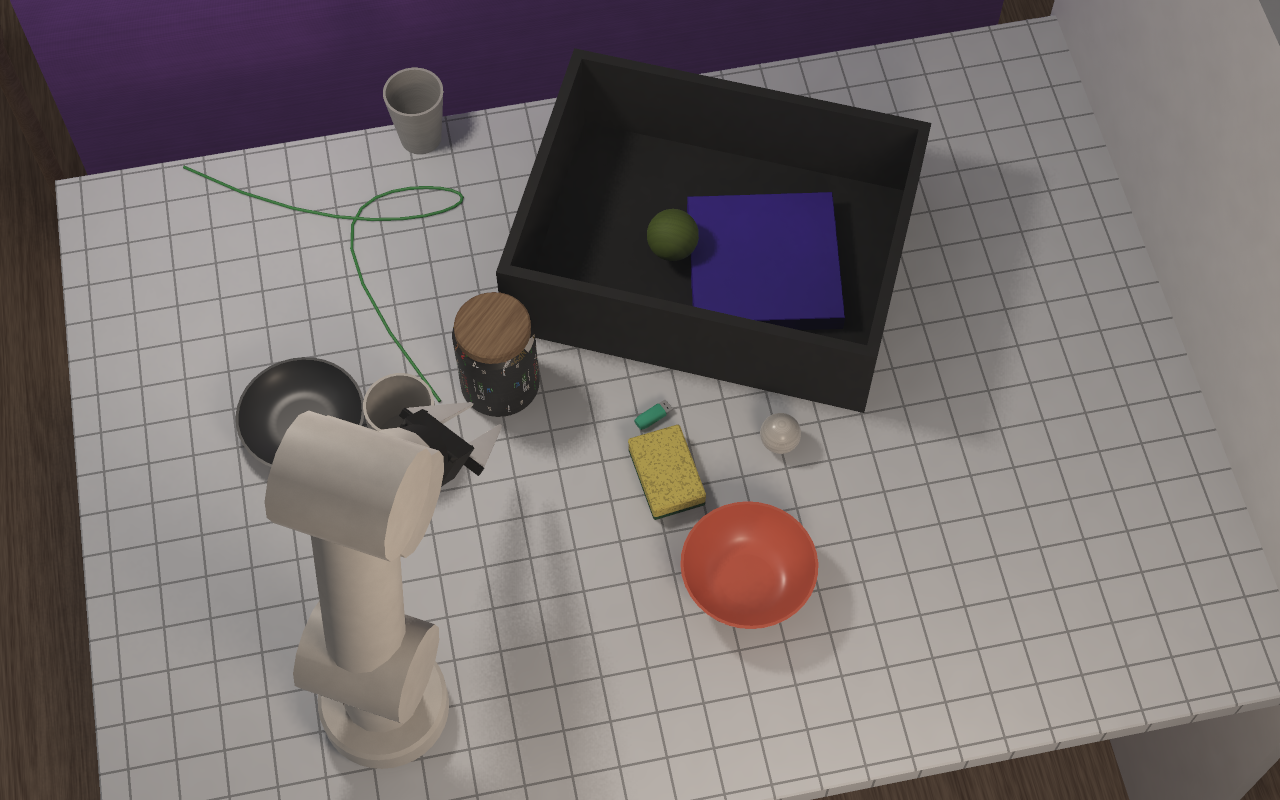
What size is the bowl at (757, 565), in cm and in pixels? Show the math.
Physical size: about 13.7 cm
Opposite edges: (680, 565), (817, 565)
Size in the image = 817 - 680 = 137 px
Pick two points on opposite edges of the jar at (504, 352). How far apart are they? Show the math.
Physical size: about 8.2 cm
Opposite edges: (456, 361), (535, 347)
Size in the image = sqrt((535 - 456)^2 + (361 - 347)^2) = 80 px
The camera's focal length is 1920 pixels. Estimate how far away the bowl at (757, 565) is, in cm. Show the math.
Depth = focal length * physical size / size in the image = 1920 * 13.7 / 137 = 192.0 cm
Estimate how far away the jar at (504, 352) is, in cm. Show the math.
Depth = focal length * physical size / size in the image = 1920 * 8.2 / 80 = 196.8 cm
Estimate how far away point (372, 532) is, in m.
1.50
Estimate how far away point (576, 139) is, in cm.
219.3
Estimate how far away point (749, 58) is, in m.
2.54
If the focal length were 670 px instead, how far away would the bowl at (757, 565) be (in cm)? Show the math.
Depth = focal length * physical size / size in the image = 670 * 13.7 / 137 = 67.0 cm
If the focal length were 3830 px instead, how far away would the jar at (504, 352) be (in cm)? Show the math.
Depth = focal length * physical size / size in the image = 3830 * 8.2 / 80 = 392.6 cm
